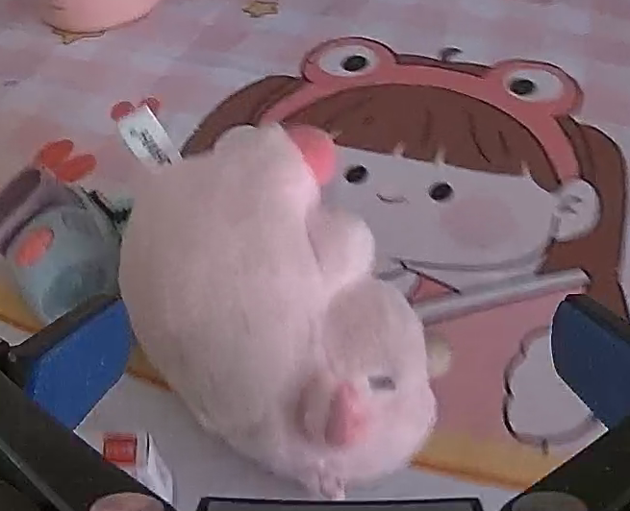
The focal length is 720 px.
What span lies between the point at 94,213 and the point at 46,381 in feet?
0.48

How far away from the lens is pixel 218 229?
189mm

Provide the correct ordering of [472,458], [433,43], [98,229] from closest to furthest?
1. [472,458]
2. [98,229]
3. [433,43]

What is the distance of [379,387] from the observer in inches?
7.22

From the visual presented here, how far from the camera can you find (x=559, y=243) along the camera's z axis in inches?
10.60

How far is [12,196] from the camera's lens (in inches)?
9.44

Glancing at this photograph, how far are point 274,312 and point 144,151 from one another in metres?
0.06

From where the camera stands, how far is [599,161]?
29.7 centimetres

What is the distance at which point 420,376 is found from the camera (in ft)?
0.63

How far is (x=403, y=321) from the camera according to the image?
0.630 ft

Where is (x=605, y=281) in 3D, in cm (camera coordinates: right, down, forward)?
(10.8, 1.3, 25.5)

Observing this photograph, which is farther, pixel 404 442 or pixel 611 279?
pixel 611 279

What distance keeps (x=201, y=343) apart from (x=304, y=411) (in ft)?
0.10

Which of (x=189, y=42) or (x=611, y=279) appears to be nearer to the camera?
(x=611, y=279)

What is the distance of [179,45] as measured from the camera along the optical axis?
1.233ft

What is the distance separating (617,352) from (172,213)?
12.8 centimetres

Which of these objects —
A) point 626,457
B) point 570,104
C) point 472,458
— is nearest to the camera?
point 626,457

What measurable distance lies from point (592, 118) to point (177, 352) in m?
0.23

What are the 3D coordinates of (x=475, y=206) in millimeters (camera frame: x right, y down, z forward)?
(65, -19, 285)

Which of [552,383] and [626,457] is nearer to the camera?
[626,457]

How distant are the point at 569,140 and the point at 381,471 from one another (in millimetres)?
186

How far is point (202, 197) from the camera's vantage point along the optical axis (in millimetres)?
192

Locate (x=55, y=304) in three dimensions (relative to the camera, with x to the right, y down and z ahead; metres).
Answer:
(-0.085, 0.018, 0.226)
